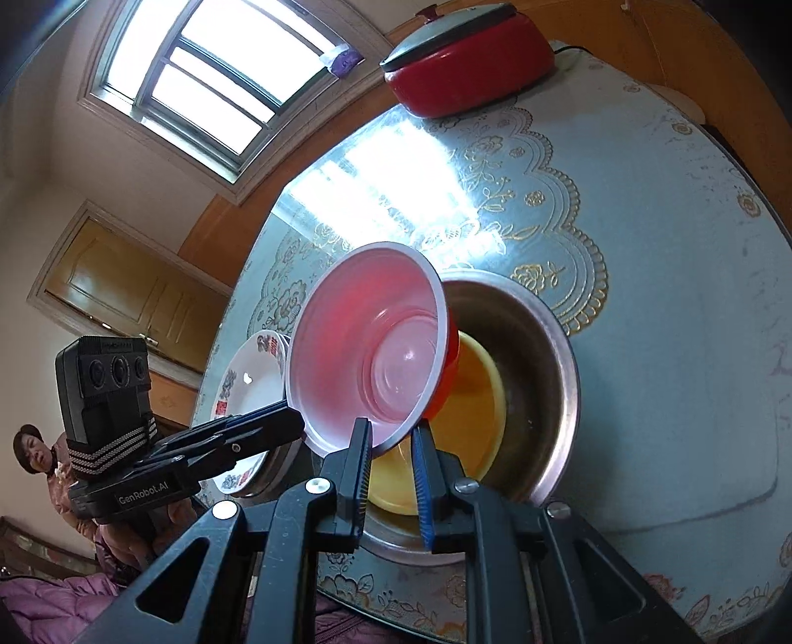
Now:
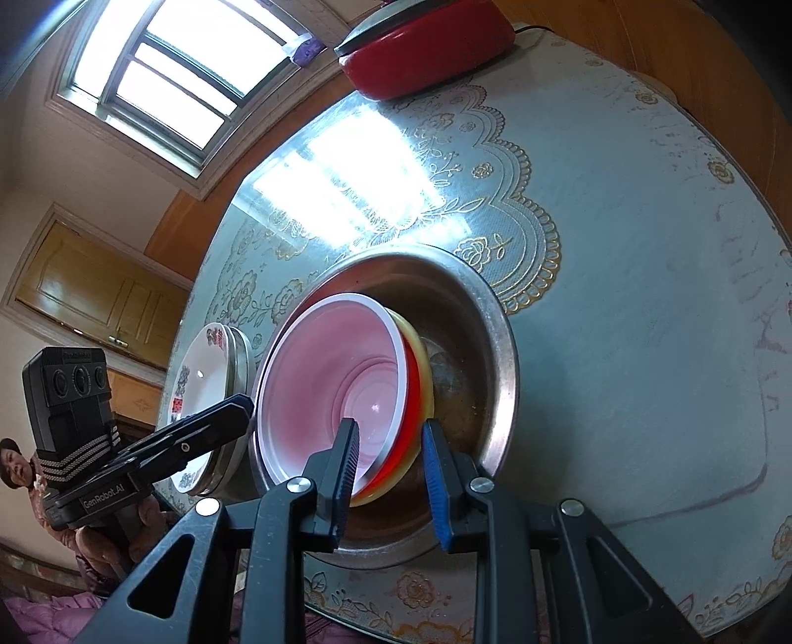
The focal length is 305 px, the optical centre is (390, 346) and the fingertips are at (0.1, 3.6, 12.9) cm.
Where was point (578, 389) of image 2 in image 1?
[622, 409]
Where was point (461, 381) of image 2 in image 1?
[519, 397]
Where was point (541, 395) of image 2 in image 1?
[590, 412]
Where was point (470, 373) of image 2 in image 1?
[526, 390]
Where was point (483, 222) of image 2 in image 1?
[537, 249]
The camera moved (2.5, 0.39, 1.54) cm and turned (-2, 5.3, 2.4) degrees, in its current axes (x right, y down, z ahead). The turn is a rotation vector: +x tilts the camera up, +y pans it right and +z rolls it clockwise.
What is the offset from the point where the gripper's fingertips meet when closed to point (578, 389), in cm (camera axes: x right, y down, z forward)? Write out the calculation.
In image 1: (622, 409)
Lens distortion: too large to triangulate
Depth by eye: about 13.9 cm
Right of the camera: about 10.0 cm
Down from the camera: about 2.3 cm
From the fingertips = (right, down, depth) - fingertips = (10.0, 2.3, 13.9) - (0.1, 3.6, 12.9) = (9.9, -1.3, 1.0) cm
Between the fingers? no
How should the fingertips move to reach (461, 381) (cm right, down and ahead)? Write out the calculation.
In image 1: (519, 397)
Lens distortion: too large to triangulate
Depth by eye: about 17.0 cm
Right of the camera: about 4.1 cm
Down from the camera: about 2.0 cm
From the fingertips = (right, down, depth) - fingertips = (4.1, 2.0, 17.0) - (0.1, 3.6, 12.9) = (4.0, -1.6, 4.1) cm
Between the fingers? no
